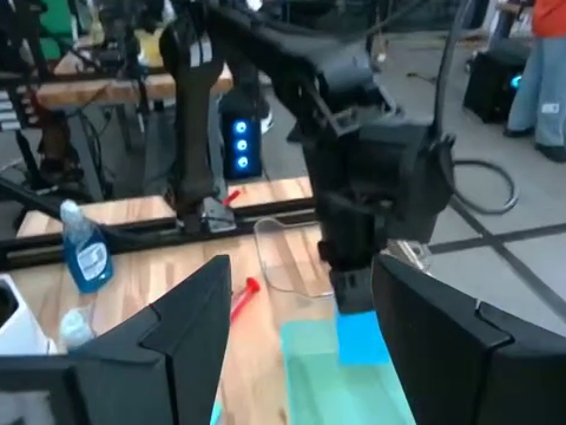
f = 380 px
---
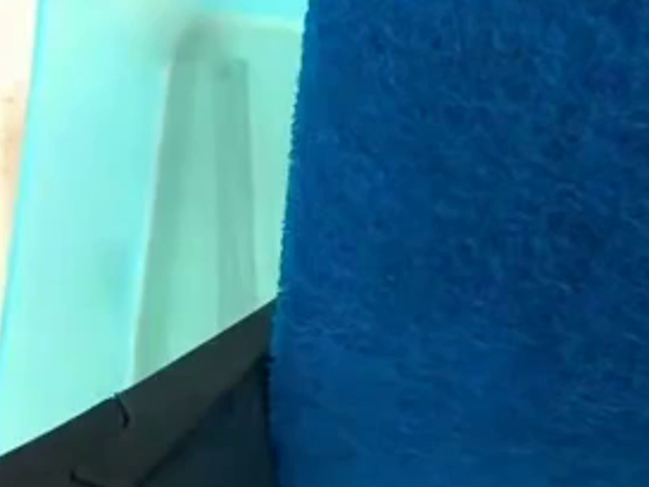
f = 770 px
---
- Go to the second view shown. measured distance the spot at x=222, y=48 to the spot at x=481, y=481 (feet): 0.7
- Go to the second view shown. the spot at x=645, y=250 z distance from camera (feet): 0.2
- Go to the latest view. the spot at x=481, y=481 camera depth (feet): 0.3
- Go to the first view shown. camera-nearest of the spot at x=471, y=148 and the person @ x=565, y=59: person @ x=565, y=59
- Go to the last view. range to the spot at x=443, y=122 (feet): 0.2
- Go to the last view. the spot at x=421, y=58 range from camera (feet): 0.2
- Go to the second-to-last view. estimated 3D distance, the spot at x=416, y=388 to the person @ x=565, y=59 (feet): 10.5
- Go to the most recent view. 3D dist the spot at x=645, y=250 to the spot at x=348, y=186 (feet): 0.1
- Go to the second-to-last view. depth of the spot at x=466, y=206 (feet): 7.5
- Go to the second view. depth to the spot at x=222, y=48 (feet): 0.9
